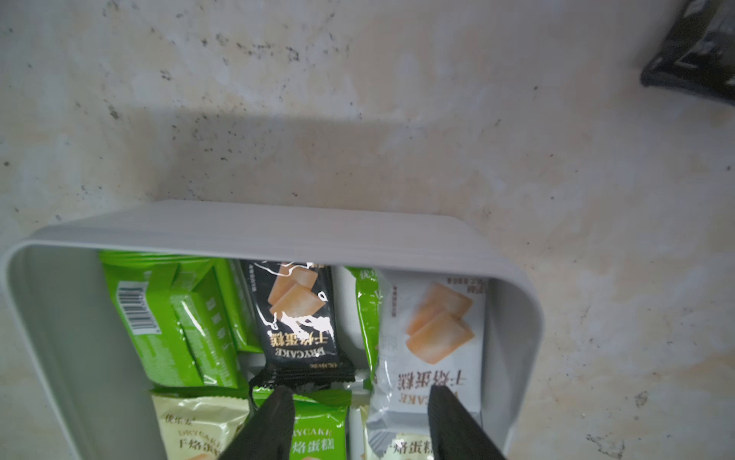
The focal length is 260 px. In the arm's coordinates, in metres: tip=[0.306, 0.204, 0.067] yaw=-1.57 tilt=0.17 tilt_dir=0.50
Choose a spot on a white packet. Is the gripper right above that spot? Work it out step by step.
White packet: pixel (432, 309)
Spot straight below the gripper: (369, 334)
Offset right in the image ≈ 0.026 m
Offset up in the image ≈ 0.021 m
Image right, in the arm's axes = (cos(yaw), sin(yaw)) = (cos(-1.57), sin(-1.57)) = (0.001, -1.000)
Image up, in the arm's axes = (-sin(yaw), cos(yaw)) = (1.000, 0.001)
Move = offset right · image right + offset up · image up = 0.026 · (0.001, -1.000) + 0.021 · (1.000, 0.001) = (0.021, -0.026) m
New position = tip + move = (0.306, 0.204) + (0.021, -0.026) = (0.327, 0.178) m
Distance to move = √(0.021² + (-0.026)²) = 0.033 m
Lined up (within 0.02 m)? 0.033 ≥ 0.02, so no
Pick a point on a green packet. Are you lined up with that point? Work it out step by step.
Green packet: pixel (167, 299)
Spot straight below the gripper: (369, 334)
Offset right in the image ≈ -0.090 m
Offset up in the image ≈ 0.018 m
Image right, in the arm's axes = (cos(yaw), sin(yaw)) = (cos(-1.57), sin(-1.57)) = (0.001, -1.000)
Image up, in the arm's axes = (-sin(yaw), cos(yaw)) = (1.000, 0.001)
Move = offset right · image right + offset up · image up = -0.090 · (0.001, -1.000) + 0.018 · (1.000, 0.001) = (0.018, 0.090) m
New position = tip + move = (0.306, 0.204) + (0.018, 0.090) = (0.324, 0.294) m
Distance to move = √(0.018² + 0.090²) = 0.092 m
Lined up (within 0.02 m)? 0.092 ≥ 0.02, so no
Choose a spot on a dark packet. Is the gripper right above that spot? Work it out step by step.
Dark packet: pixel (289, 286)
Spot straight below the gripper: (369, 334)
Offset right in the image ≈ -0.039 m
Offset up in the image ≈ 0.019 m
Image right, in the arm's axes = (cos(yaw), sin(yaw)) = (cos(-1.57), sin(-1.57)) = (0.001, -1.000)
Image up, in the arm's axes = (-sin(yaw), cos(yaw)) = (1.000, 0.001)
Move = offset right · image right + offset up · image up = -0.039 · (0.001, -1.000) + 0.019 · (1.000, 0.001) = (0.019, 0.039) m
New position = tip + move = (0.306, 0.204) + (0.019, 0.039) = (0.325, 0.243) m
Distance to move = √(0.019² + 0.039²) = 0.043 m
Lined up (within 0.02 m)? 0.043 ≥ 0.02, so no
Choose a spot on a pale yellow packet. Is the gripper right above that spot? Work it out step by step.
Pale yellow packet: pixel (200, 424)
Spot straight below the gripper: (369, 334)
Offset right in the image ≈ -0.089 m
Offset up in the image ≈ -0.052 m
Image right, in the arm's axes = (cos(yaw), sin(yaw)) = (cos(-1.57), sin(-1.57)) = (0.001, -1.000)
Image up, in the arm's axes = (-sin(yaw), cos(yaw)) = (1.000, 0.001)
Move = offset right · image right + offset up · image up = -0.089 · (0.001, -1.000) + (-0.052) · (1.000, 0.001) = (-0.052, 0.089) m
New position = tip + move = (0.306, 0.204) + (-0.052, 0.089) = (0.254, 0.293) m
Distance to move = √((-0.052)² + 0.089²) = 0.103 m
Lined up (within 0.02 m)? 0.103 ≥ 0.02, so no
